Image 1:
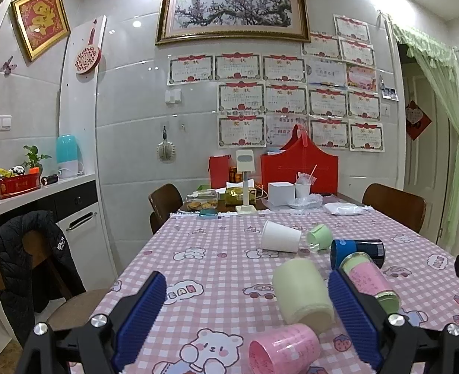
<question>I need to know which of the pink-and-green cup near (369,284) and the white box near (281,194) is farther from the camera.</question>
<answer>the white box</answer>
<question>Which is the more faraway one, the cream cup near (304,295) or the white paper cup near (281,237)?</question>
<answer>the white paper cup</answer>
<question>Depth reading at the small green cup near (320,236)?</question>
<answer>~19.6 inches</answer>
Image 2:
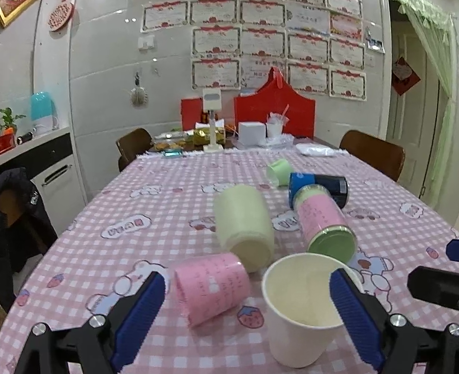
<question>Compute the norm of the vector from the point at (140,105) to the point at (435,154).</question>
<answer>~97.4 inches</answer>
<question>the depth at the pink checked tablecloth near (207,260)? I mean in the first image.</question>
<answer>~19.8 inches</answer>
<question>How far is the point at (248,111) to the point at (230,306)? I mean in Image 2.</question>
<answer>~40.7 inches</answer>
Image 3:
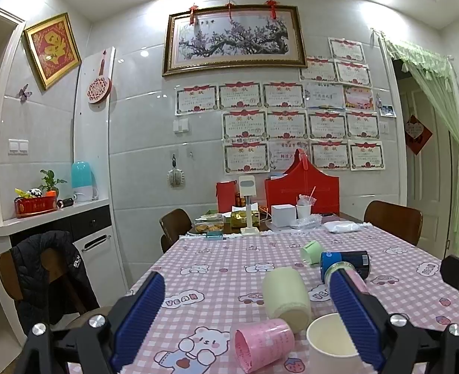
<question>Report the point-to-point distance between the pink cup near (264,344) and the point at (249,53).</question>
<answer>~62.2 inches</answer>
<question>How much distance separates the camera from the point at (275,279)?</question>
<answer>~14.0 inches</answer>
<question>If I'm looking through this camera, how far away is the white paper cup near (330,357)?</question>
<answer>~5.9 inches</answer>
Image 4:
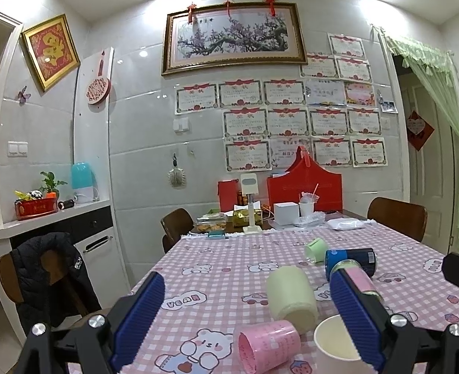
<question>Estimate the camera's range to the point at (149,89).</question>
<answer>~56.3 inches</answer>
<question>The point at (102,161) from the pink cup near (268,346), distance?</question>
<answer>~63.7 inches</answer>
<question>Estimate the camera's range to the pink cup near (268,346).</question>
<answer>~8.3 inches</answer>
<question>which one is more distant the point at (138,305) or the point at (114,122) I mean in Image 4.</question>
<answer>the point at (114,122)</answer>
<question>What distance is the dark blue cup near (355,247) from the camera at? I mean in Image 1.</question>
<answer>~15.3 inches</answer>
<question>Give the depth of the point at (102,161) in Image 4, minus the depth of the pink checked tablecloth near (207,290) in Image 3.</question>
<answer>39.0 inches</answer>
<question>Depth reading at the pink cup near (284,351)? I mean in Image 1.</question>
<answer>~7.1 inches</answer>
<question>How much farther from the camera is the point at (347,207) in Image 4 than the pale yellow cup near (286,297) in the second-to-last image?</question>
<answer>42.0 inches</answer>
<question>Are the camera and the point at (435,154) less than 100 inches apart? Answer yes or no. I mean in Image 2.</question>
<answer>yes</answer>
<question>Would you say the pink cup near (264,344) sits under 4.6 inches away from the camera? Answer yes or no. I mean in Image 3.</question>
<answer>no</answer>
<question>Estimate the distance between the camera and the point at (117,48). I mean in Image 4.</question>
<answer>~56.3 inches</answer>
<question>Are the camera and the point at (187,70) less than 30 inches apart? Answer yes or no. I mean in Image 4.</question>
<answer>no</answer>
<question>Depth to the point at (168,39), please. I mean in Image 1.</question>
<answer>~47.5 inches</answer>
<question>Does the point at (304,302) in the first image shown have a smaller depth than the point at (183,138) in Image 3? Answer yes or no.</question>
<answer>yes</answer>
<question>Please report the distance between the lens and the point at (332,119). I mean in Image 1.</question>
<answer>~51.1 inches</answer>
